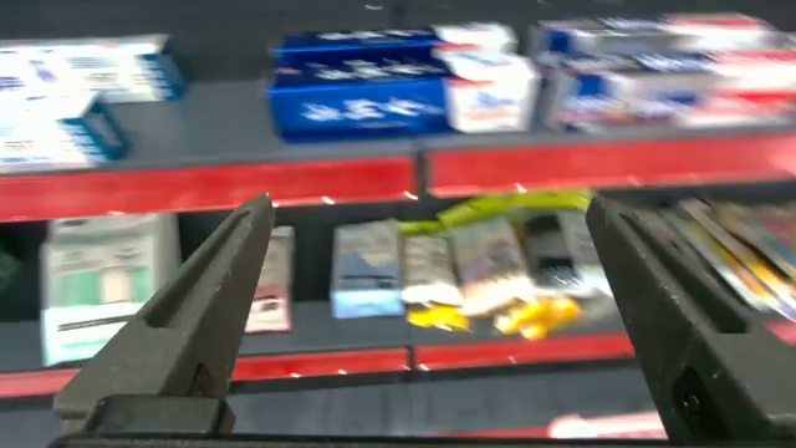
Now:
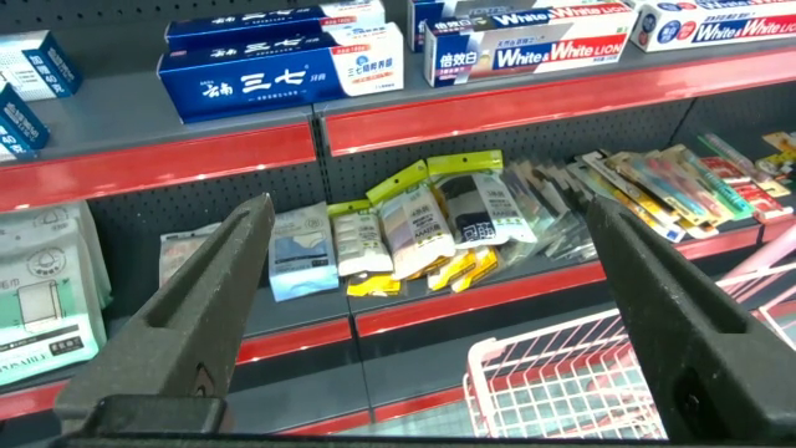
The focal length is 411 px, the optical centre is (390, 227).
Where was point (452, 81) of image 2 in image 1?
[580, 127]
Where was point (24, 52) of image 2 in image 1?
[137, 57]
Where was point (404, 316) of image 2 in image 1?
[467, 355]
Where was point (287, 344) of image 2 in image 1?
[340, 365]
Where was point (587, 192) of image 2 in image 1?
[688, 248]
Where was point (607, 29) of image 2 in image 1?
[780, 83]
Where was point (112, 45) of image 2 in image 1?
[218, 48]
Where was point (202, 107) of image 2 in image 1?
[305, 128]
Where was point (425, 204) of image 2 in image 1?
[505, 239]
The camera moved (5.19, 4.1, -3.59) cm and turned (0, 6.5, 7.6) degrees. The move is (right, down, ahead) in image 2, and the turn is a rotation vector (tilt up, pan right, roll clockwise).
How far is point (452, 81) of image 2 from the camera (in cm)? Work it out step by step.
Match in image 1: (580, 127)
Lens distortion: small
With the camera's turn undone = (580, 127) rotated by (0, -6.5, -7.6) degrees = (512, 111)
Shift in x = 512 - 452 = 60 px
Pixels from centre = 512 - 390 = 122 px
Depth = (focal length * move right - pixels from centre * move ahead) / shift = (411 * 5.19 - 122 * (-3.59)) / 60 = (2133.09 - (-437.98)) / 60 = 2571.07 / 60 = 42.9 cm
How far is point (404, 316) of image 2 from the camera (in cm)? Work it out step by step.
Match in image 1: (467, 355)
Lens distortion: small
With the camera's turn undone = (467, 355) rotated by (0, -6.5, -7.6) degrees = (436, 345)
Shift in x = 436 - 404 = 32 px
Pixels from centre = 436 - 390 = 46 px
Depth = (focal length * move right - pixels from centre * move ahead) / shift = (411 * 5.19 - 46 * (-3.59)) / 32 = (2133.09 - (-165.14)) / 32 = 2298.23 / 32 = 71.8 cm
